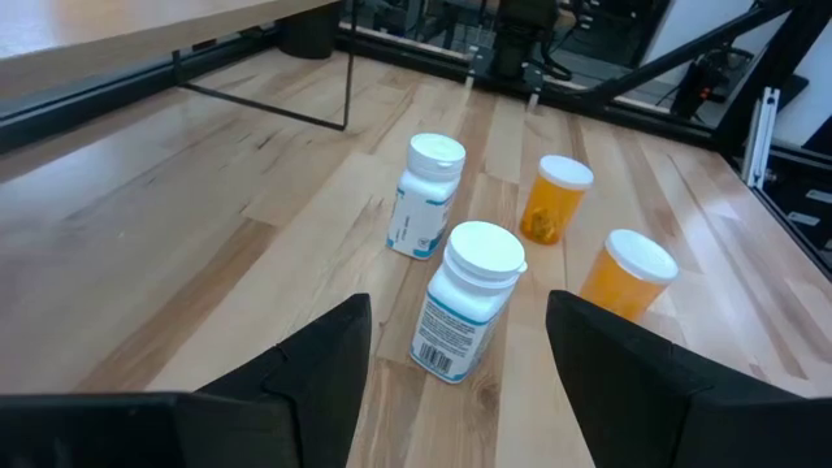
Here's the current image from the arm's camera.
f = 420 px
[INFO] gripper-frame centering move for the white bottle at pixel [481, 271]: right by 1.9 centimeters, down by 2.7 centimeters
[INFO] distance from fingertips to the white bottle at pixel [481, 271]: 9.1 centimeters
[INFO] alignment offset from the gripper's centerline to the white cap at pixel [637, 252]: right by 12.4 centimeters, down by 4.2 centimeters
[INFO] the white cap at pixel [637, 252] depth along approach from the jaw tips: 14.4 centimeters
